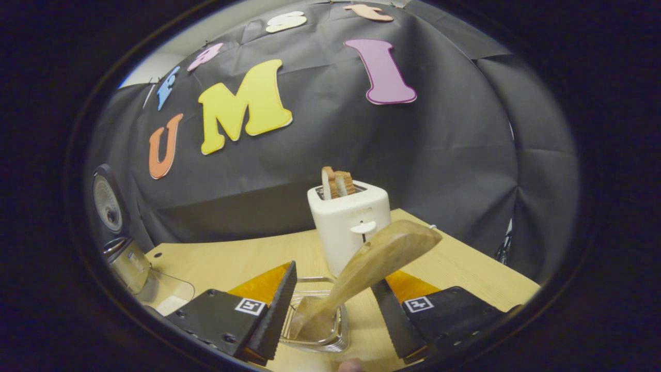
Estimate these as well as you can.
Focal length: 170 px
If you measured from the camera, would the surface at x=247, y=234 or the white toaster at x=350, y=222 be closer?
The white toaster at x=350, y=222
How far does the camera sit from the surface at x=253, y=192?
46.0 cm
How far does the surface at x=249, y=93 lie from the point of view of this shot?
40.0 cm
